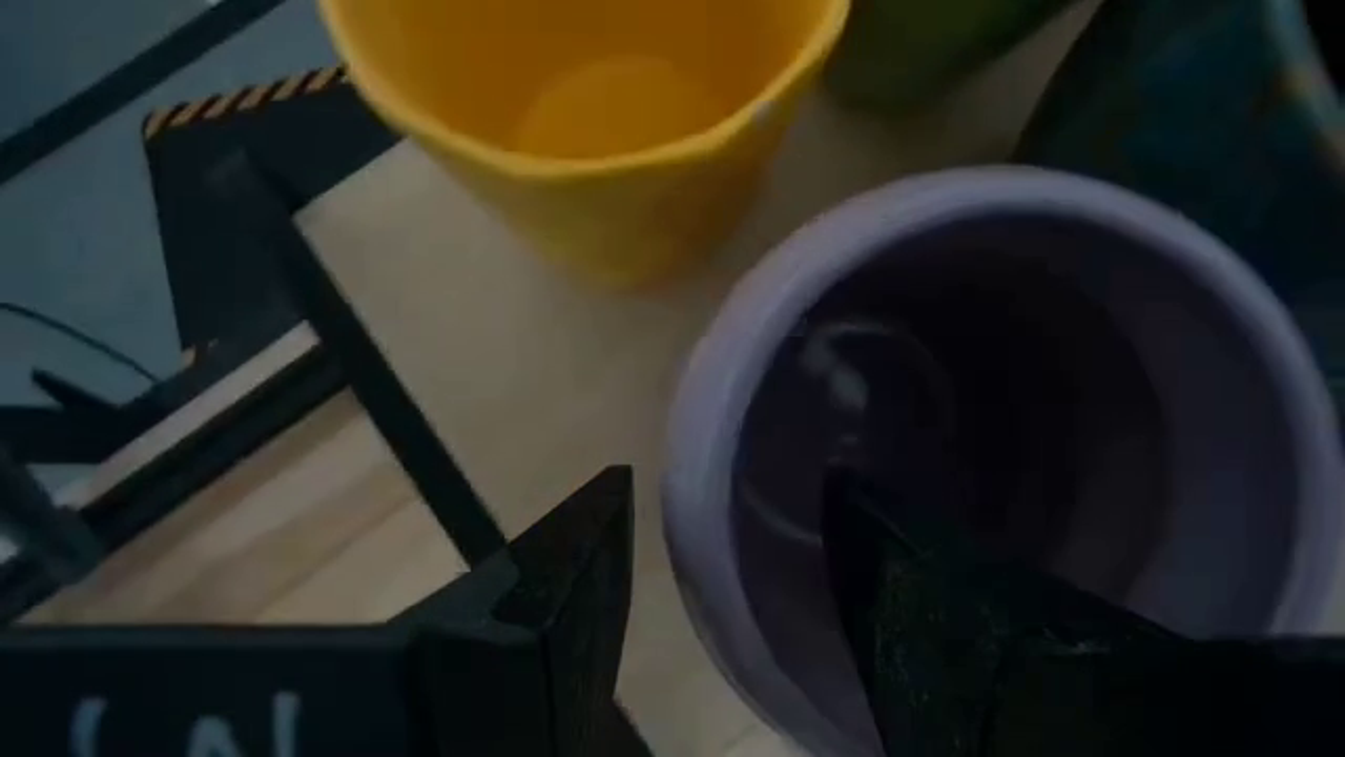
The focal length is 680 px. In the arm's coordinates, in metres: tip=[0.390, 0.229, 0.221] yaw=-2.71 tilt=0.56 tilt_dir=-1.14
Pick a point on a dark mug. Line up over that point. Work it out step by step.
Dark mug: pixel (1188, 112)
Going straight down, the gripper lands at: (715, 514)
Offset right in the picture ~ 0.070 m
Offset up in the picture ~ 0.058 m
Picture right, in the arm's axes = (cos(yaw), sin(yaw)) = (cos(-2.71), sin(-2.71)) = (-0.908, -0.418)
Picture up, in the arm's axes = (-sin(yaw), cos(yaw)) = (0.418, -0.908)
Move = offset right * picture right + offset up * picture up = 0.070 * (-0.908, -0.418) + 0.058 * (0.418, -0.908) = (-0.039, -0.082) m
Target = tip + move = (0.390, 0.229) + (-0.039, -0.082) = (0.351, 0.147) m
Distance to move = sqrt((-0.039)**2 + (-0.082)**2) = 0.091 m
Lined up already (within 0.02 m)? 0.091 >= 0.02, so no
